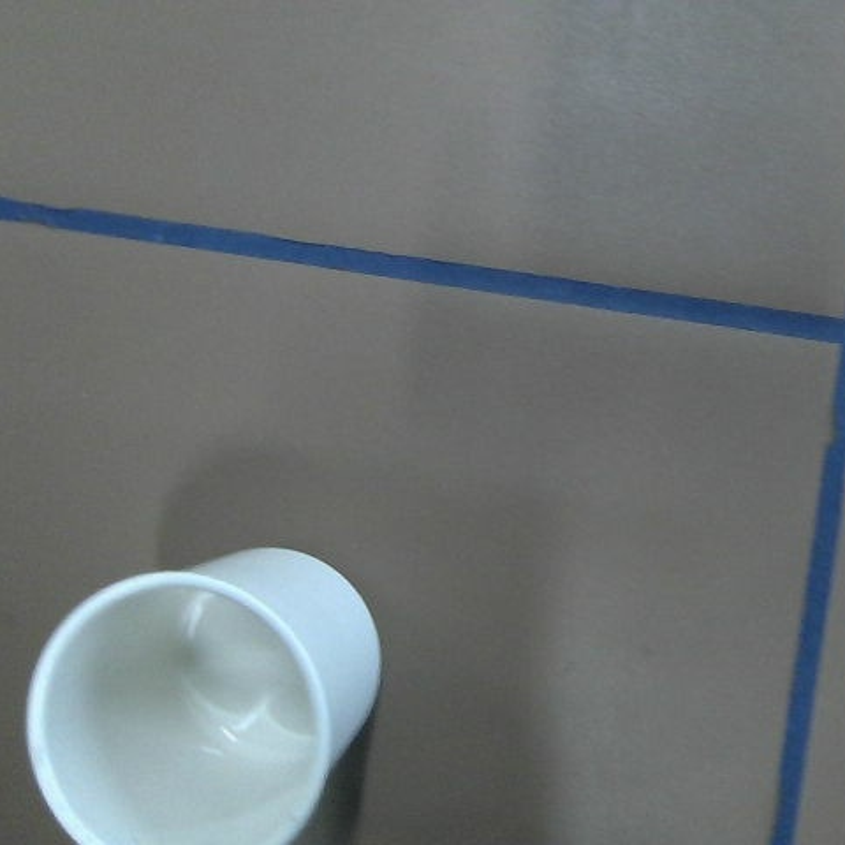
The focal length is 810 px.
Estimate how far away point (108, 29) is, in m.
0.339
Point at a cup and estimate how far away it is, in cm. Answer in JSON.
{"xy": [199, 696], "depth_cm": 32.8}
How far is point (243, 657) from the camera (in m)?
0.333
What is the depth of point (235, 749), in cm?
31.7
